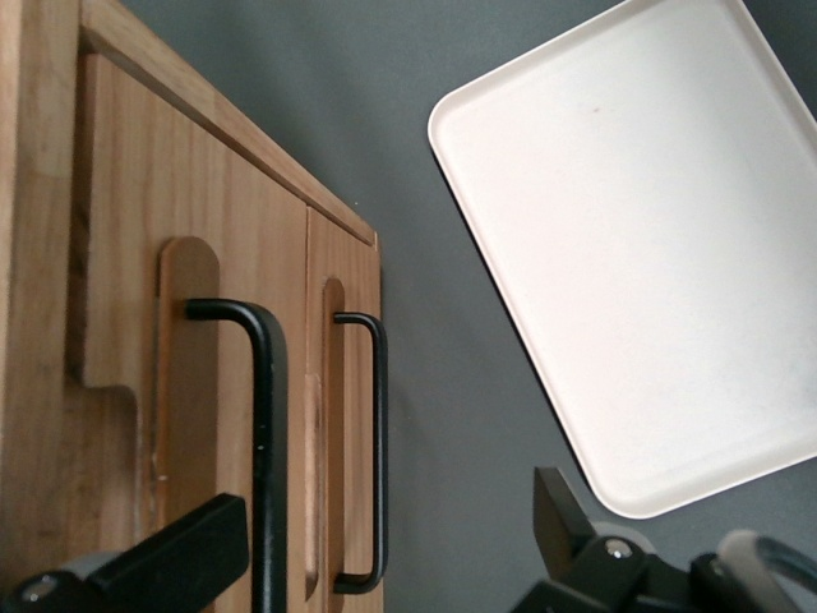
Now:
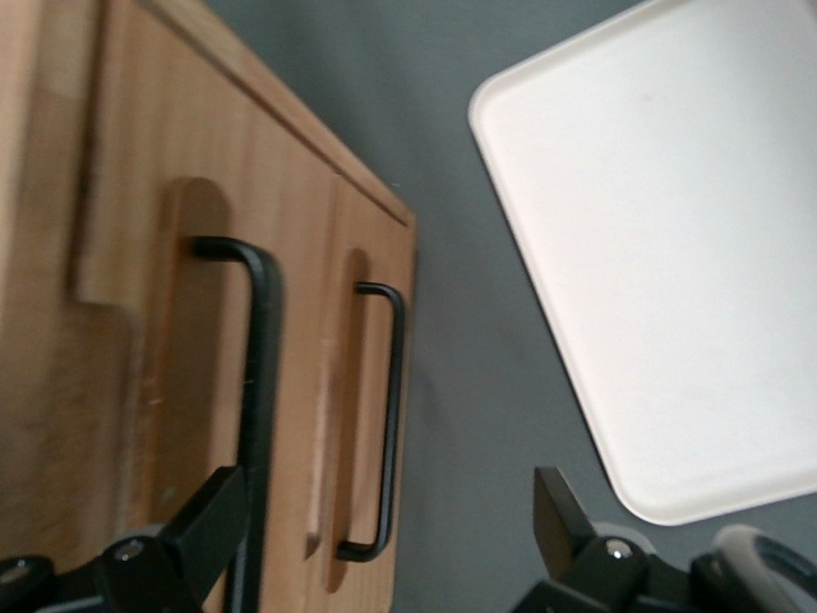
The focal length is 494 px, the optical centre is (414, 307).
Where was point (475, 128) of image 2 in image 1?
[433, 144]
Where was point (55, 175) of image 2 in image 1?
[48, 262]
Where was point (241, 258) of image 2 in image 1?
[237, 318]
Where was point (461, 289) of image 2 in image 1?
[430, 305]
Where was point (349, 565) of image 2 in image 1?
[345, 598]
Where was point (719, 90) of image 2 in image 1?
[661, 102]
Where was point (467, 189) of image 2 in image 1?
[430, 205]
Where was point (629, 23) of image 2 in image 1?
[574, 40]
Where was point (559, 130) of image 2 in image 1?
[515, 145]
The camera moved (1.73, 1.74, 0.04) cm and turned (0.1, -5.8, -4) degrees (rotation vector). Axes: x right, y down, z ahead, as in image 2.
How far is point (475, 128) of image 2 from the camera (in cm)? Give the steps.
Same point in image 1: (433, 144)
Lens distortion: small
Without the rotation = (433, 144) rotated by (-0.1, 5.8, 4) degrees = (495, 147)
Parallax in x = 495 − 475 = 20 px
Pixels from centre = 495 − 414 = 81 px
Depth = (focal length × move right − pixels from centre × move ahead) ÷ parallax = (494 × 1.73 − 81 × 0.04) ÷ 20 = (854.62 − 3.24) ÷ 20 = 851.38 ÷ 20 = 42.6 cm
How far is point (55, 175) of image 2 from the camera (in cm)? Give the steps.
Same point in image 1: (48, 262)
Lens distortion: small
Without the rotation = (48, 262) rotated by (-0.1, 5.8, 4) degrees = (124, 244)
Parallax in x = 124 − 55 = 69 px
Pixels from centre = 124 − 414 = -290 px
Depth = (focal length × move right − pixels from centre × move ahead) ÷ parallax = (494 × 1.73 − (-290) × 0.04) ÷ 69 = (854.62 − (-11.6)) ÷ 69 = 866.22 ÷ 69 = 12.6 cm
